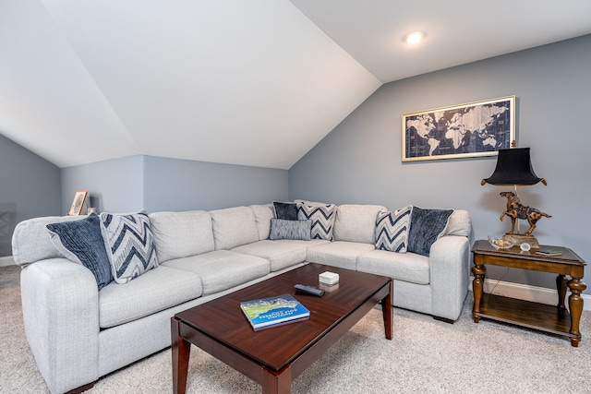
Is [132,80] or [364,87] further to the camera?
[364,87]

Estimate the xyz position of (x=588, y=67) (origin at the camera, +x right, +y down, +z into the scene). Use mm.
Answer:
(2457, -1084, 2373)

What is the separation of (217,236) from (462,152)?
2632 millimetres

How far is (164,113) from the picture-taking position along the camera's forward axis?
2369 millimetres

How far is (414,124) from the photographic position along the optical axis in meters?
3.21

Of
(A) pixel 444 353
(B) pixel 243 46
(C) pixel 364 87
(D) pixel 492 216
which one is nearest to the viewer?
(A) pixel 444 353

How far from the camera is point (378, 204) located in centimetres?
349

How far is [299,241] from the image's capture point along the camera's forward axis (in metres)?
3.21

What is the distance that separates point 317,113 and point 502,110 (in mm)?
1854

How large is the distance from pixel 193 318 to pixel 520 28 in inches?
123

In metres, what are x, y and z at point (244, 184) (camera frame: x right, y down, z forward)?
(-0.66, -0.17, 3.64)

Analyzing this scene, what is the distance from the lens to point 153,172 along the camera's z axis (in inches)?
107

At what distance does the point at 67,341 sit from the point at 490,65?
3.90 meters

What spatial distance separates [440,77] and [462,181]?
1.14 meters

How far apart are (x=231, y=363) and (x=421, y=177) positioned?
280 cm

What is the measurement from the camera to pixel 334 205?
11.7 feet

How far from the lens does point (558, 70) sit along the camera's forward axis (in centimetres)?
248

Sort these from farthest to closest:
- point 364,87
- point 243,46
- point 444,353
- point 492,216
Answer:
point 364,87 > point 492,216 > point 243,46 > point 444,353

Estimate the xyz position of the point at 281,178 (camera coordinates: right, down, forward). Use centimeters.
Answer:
(-21, -28, 424)

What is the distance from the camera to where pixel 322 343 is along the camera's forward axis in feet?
3.96

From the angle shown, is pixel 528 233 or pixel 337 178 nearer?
pixel 528 233

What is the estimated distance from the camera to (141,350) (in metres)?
1.66

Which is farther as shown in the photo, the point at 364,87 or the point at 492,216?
the point at 364,87
